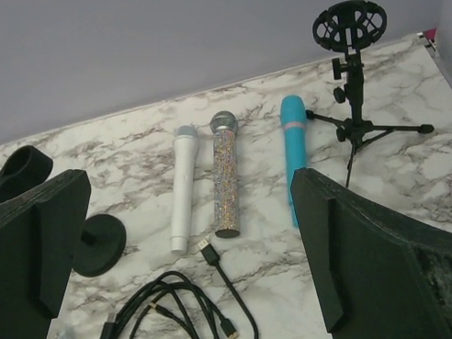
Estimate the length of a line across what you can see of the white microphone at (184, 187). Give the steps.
Actual size ≈ 22.8 cm
Edge pixels: (182, 254), (186, 126)
Size in the image = sqrt((186 - 182)^2 + (254 - 126)^2) = 128 px
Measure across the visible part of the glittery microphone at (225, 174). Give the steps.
Actual size ≈ 3.8 cm
Edge pixels: (213, 174), (236, 174)
Size in the image = 236 - 213 = 23 px
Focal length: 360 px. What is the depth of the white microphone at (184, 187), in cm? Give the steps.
Depth = focal length * actual size / size in the image = 360 * 22.8 / 128 = 64.1 cm
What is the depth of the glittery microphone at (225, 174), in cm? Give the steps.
Depth = focal length * actual size / size in the image = 360 * 3.8 / 23 = 59.5 cm
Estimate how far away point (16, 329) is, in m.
0.092
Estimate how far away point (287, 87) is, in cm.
71.3
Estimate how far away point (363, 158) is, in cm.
57.0
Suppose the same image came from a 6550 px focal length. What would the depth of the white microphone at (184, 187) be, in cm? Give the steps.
Depth = focal length * actual size / size in the image = 6550 * 22.8 / 128 = 1166.7 cm
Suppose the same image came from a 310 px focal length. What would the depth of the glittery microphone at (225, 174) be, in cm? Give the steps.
Depth = focal length * actual size / size in the image = 310 * 3.8 / 23 = 51.2 cm
